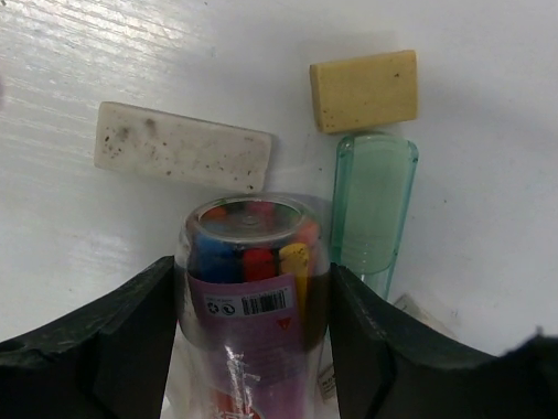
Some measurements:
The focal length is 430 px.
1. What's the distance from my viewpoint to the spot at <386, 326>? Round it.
0.09 m
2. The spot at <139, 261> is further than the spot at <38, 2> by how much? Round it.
0.03 m
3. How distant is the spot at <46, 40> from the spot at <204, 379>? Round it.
0.12 m
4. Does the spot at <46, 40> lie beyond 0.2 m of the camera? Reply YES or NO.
NO
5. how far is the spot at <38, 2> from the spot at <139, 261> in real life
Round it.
0.09 m
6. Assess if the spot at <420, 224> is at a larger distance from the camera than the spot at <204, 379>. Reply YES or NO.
YES
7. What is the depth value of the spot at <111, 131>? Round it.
0.13 m
